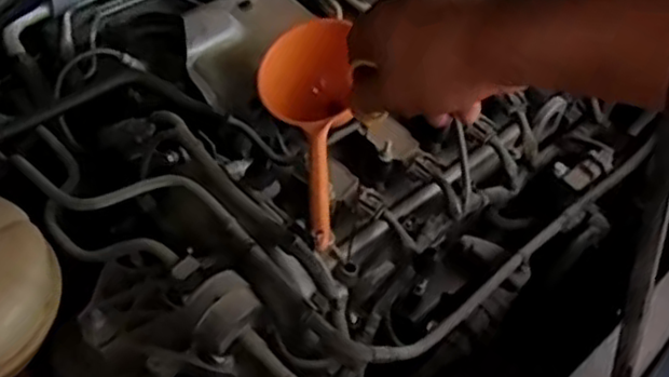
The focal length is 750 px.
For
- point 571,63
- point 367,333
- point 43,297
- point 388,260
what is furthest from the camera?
point 388,260

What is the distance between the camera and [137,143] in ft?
2.195

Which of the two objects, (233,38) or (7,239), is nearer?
(7,239)

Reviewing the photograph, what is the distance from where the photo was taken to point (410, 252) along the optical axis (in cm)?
64.8

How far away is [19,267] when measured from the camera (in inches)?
20.96

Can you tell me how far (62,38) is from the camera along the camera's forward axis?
0.926 m

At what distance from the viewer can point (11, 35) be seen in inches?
32.38

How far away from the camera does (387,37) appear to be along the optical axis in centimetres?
41.3

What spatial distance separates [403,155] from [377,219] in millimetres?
70

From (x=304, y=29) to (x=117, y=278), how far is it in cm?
27.5

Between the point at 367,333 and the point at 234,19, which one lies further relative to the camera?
the point at 234,19

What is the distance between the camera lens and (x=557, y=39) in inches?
13.79

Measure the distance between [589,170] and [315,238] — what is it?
0.293m

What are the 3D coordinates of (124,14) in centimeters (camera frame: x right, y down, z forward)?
(-29.3, -24.2, 104.5)

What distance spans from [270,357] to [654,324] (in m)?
0.312

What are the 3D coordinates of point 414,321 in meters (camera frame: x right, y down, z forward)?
(0.072, 0.119, 0.675)

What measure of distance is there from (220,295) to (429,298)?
0.226 metres

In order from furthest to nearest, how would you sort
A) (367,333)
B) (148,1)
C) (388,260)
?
(148,1) → (388,260) → (367,333)

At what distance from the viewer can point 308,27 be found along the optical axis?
2.229 feet

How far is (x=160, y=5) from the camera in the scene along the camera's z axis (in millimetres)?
1055

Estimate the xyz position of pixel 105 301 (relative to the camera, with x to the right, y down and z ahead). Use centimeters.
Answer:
(-19.1, 9.4, 62.4)

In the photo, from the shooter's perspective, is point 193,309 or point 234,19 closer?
point 193,309

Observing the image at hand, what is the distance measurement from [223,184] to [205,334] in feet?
0.420
